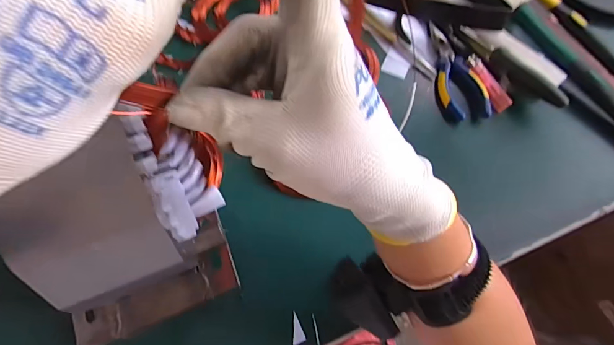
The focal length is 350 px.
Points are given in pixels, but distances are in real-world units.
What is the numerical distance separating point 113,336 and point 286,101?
261 millimetres

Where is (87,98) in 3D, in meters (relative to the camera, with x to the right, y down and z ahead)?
(-0.045, -0.015, 0.071)

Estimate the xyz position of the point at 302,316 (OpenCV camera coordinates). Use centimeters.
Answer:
(-0.4, 13.3, 33.2)

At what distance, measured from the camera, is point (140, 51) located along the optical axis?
72 millimetres

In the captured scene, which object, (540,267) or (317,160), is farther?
(540,267)

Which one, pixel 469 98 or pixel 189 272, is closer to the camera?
pixel 189 272

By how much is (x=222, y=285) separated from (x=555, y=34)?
1.811 ft

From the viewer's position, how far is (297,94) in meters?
0.150

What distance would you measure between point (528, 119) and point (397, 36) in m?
0.210

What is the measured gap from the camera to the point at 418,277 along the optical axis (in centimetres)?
22.5

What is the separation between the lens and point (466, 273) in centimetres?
21.9

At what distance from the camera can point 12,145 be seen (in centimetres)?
7.0

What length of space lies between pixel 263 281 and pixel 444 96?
301mm

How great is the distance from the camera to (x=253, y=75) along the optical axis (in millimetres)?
180

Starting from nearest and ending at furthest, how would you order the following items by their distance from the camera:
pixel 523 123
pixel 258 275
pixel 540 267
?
pixel 258 275 → pixel 523 123 → pixel 540 267

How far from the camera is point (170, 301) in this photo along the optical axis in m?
0.303

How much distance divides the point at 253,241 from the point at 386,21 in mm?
339

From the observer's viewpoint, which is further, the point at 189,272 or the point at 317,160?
the point at 189,272

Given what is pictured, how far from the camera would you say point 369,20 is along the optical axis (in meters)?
0.472

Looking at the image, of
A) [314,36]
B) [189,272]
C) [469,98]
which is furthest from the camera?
[469,98]

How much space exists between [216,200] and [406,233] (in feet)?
0.529

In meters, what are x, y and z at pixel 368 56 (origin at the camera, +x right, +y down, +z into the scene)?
(0.076, -0.145, 0.434)

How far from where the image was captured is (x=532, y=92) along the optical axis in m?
0.446
